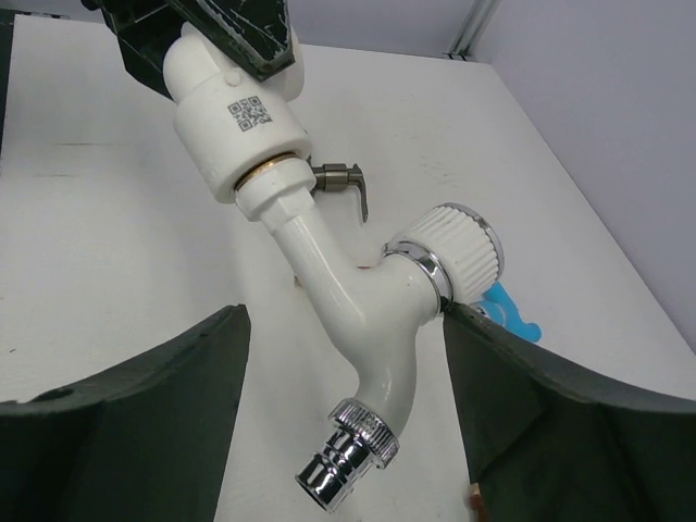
Could you estimate how far the spot at pixel column 632, row 248 is from the camera (metres)? Digits only. -> 0.57
How far away does the spot at pixel column 512, row 94 sit from the point where this was shot (metres)? Digits only. -> 0.72
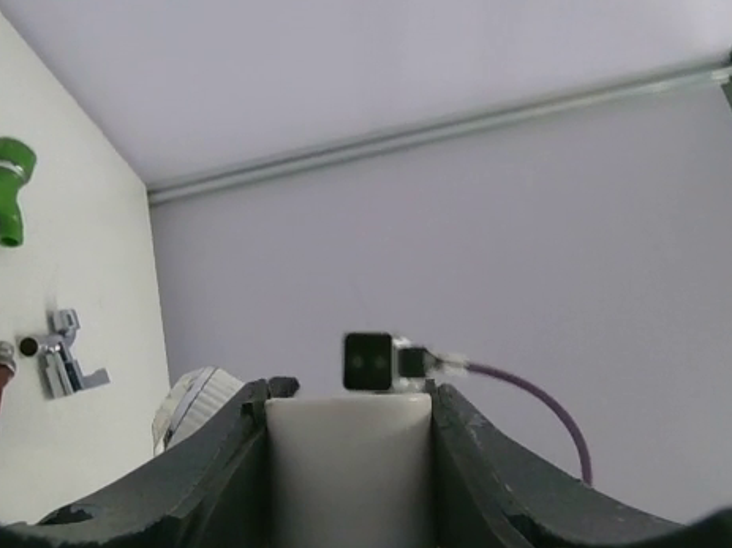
Could you estimate how far the spot at pixel column 392, row 38 is from the camera (metres)? Digits only. -> 0.79
How far away does the spot at pixel column 222, row 180 sit from the point where this was shot (metres)? Digits only. -> 0.98
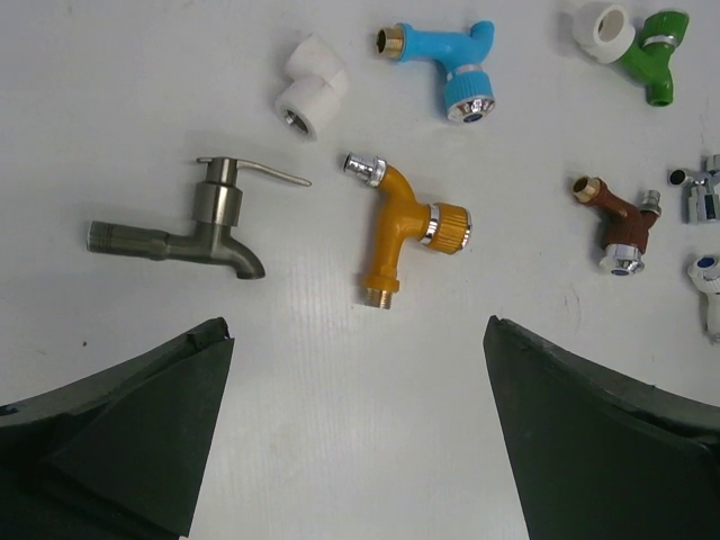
Could you estimate how far the spot at pixel column 177, row 390 is from the camera (metres)? Digits only. -> 0.11
How far away does the spot at pixel column 191, row 419 sit from the point where this was shot (metres)? Digits only. -> 0.11
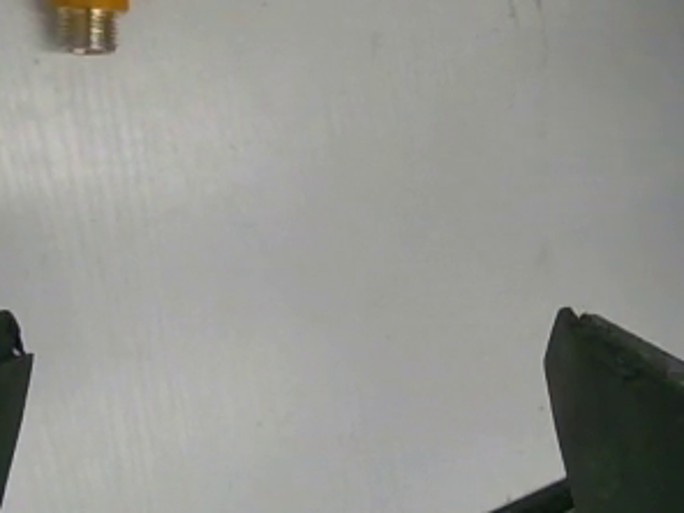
Could you estimate how far the spot at pixel column 636, row 495 is from the camera (metres)? Digits only. -> 0.11
How far away does the spot at pixel column 608, row 195 sit from the point where this was shot (metres)? Digits only. -> 0.46
